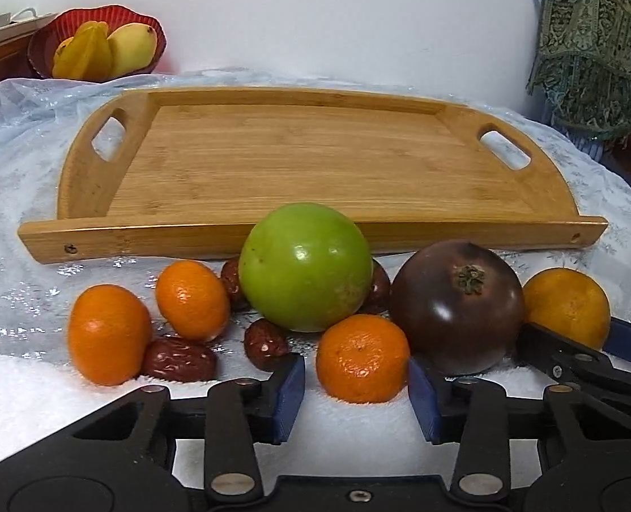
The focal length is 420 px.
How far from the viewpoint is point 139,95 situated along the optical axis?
0.36 meters

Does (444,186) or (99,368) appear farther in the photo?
(444,186)

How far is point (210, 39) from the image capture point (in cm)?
66.8

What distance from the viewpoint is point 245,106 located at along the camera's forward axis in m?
0.41

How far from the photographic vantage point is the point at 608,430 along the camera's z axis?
70 millimetres

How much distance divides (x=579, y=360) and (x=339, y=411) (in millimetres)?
98

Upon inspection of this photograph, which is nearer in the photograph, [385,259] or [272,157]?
[385,259]

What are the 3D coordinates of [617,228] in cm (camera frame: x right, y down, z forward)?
(27.4, -2.6, 31.5)

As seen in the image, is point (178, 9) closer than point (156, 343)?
No

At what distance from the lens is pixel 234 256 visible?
0.725 ft

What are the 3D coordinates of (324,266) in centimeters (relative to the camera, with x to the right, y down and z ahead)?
(0.3, 0.4, 17.0)

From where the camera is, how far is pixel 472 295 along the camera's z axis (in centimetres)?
17.3

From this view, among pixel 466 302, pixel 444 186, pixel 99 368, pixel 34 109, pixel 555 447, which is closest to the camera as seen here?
pixel 555 447

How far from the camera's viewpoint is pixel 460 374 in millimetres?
173

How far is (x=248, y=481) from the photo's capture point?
0.06 metres

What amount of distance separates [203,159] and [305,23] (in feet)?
1.66

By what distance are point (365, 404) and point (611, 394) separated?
9.6cm

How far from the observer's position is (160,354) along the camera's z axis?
0.16 metres

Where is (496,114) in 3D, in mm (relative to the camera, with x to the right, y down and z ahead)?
(274, -220, 582)

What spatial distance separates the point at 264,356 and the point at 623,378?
0.466 feet

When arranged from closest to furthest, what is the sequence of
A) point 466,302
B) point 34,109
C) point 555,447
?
point 555,447
point 466,302
point 34,109

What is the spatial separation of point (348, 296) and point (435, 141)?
0.26 meters

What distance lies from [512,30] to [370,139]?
58.8 centimetres
